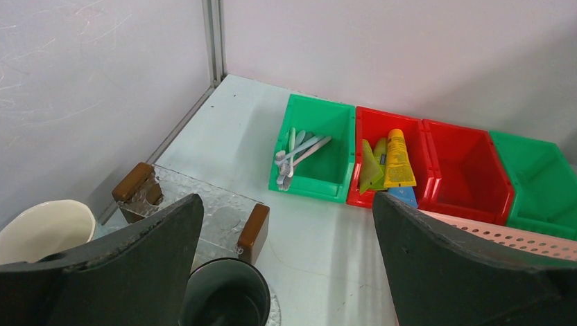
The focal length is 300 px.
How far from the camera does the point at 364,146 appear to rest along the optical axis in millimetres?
519

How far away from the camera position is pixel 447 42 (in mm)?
542

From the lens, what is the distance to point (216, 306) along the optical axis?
1.165ft

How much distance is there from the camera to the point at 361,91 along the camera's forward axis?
2.165 feet

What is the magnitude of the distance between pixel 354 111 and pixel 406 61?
170 millimetres

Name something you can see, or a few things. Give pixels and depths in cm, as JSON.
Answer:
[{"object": "glossy dark mug", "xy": [225, 298], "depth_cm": 36.0}, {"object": "smooth cream mug", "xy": [42, 229], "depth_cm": 31.3}]

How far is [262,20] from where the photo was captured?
0.61 m

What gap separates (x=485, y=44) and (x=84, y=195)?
2.319 feet

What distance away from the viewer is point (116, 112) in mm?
452

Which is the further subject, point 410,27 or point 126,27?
point 410,27

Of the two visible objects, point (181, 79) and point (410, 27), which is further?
point (181, 79)

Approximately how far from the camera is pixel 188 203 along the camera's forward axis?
5.13 inches

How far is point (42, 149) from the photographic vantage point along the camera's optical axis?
0.35 m

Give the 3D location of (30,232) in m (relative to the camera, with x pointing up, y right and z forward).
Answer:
(-0.071, -0.264, 0.304)

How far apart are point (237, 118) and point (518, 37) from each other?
20.54 inches

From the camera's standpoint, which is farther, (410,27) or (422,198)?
(410,27)

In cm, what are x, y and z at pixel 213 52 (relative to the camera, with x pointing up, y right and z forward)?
(25.0, -16.9, 67.5)

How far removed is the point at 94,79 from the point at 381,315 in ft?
1.59
